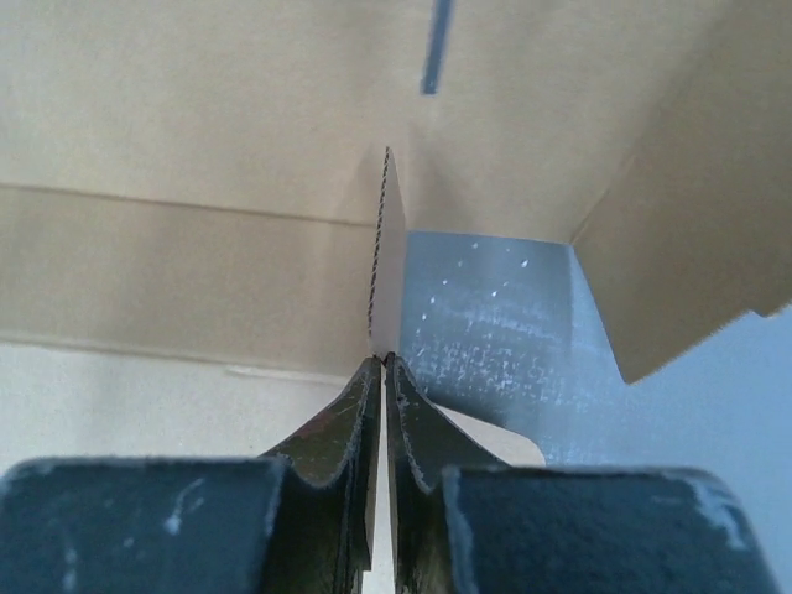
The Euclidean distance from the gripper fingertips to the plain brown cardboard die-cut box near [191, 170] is 3.8 in.
